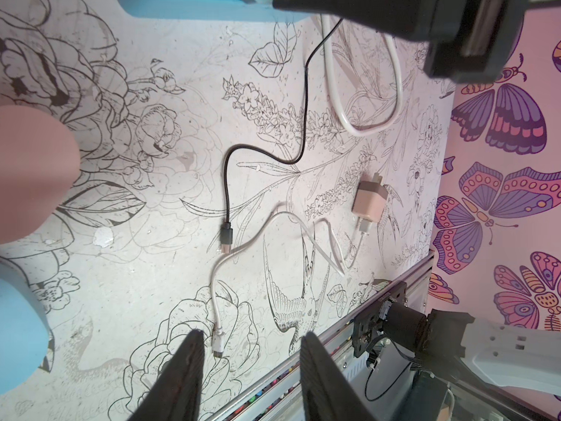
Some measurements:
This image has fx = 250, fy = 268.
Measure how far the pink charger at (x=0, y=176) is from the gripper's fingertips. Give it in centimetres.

12.5

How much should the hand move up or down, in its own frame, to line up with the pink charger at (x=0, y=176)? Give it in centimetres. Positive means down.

-5.0

